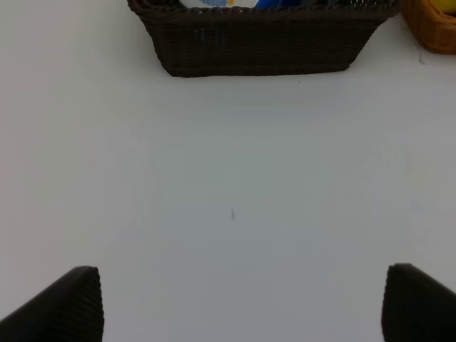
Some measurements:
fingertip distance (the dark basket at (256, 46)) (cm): 41.7
